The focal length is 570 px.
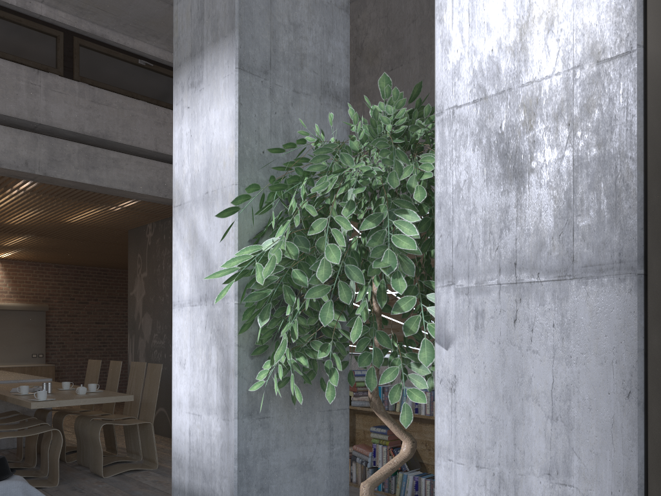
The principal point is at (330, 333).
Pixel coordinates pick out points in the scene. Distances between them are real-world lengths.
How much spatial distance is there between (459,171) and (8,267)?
14.2m

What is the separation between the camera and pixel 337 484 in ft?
6.66

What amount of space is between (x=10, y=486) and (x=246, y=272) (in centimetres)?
346

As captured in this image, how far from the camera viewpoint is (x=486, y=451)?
1.11 metres

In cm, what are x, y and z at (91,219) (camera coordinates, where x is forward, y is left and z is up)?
(853, 359, 171)

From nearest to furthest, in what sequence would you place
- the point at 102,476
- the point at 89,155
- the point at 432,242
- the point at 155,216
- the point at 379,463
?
the point at 432,242, the point at 379,463, the point at 102,476, the point at 89,155, the point at 155,216

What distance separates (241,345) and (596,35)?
1201mm

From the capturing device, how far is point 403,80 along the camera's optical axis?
562 cm

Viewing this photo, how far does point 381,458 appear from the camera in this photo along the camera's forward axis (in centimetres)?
544

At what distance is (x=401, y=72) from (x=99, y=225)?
217 inches

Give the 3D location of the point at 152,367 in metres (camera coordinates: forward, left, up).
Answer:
(6.62, 2.09, -0.40)

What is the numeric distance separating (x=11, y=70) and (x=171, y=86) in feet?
6.37

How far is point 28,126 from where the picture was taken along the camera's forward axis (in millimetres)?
6234

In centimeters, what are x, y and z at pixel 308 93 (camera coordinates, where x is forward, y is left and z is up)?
(194, 7, 82)

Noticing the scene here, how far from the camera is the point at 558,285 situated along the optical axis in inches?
39.5

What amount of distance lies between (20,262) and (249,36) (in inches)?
527

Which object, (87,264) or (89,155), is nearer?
(89,155)

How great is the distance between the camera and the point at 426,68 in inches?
213

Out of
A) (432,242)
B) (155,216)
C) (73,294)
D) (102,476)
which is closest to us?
(432,242)

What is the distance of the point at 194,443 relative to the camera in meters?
1.91

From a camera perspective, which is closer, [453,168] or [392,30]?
[453,168]

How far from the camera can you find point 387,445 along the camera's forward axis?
17.7 feet
